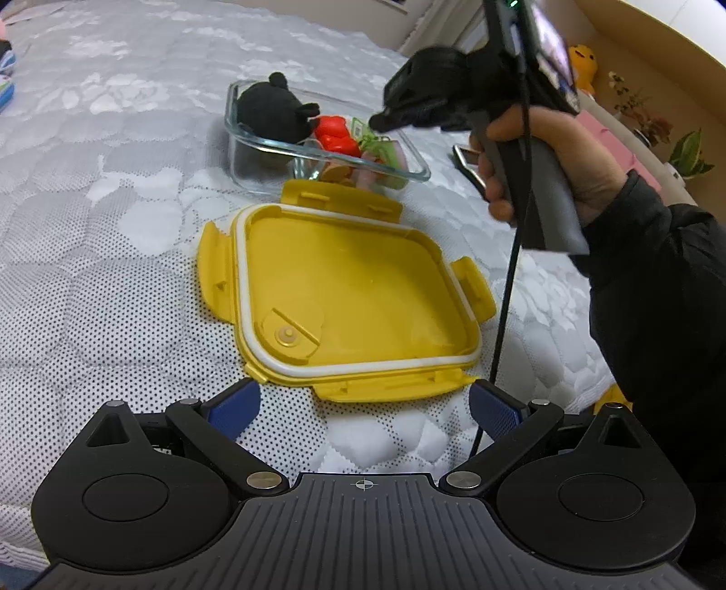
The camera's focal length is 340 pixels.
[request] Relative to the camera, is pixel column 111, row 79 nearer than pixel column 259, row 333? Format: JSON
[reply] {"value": false}
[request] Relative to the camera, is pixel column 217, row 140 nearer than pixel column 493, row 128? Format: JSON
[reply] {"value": false}
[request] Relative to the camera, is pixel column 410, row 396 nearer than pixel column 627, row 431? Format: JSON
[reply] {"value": false}
